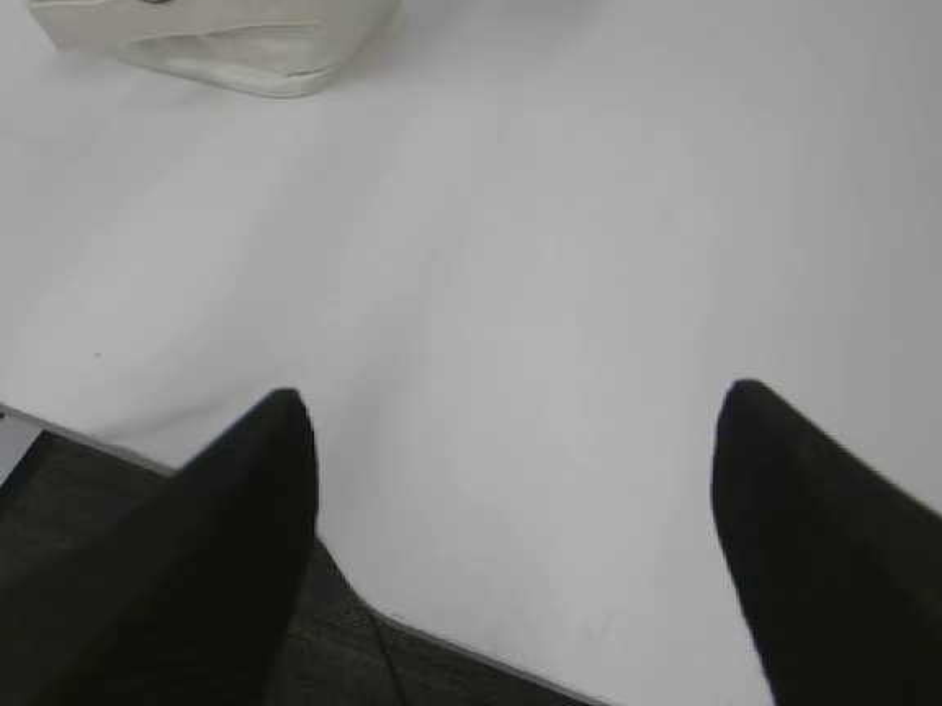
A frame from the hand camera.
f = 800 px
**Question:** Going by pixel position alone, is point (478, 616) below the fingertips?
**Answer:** yes

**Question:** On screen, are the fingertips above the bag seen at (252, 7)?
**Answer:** no

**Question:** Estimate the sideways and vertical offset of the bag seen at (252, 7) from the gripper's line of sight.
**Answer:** 0.135 meters to the left and 0.030 meters up

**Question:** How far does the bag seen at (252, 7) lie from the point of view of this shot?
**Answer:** about 0.430 meters

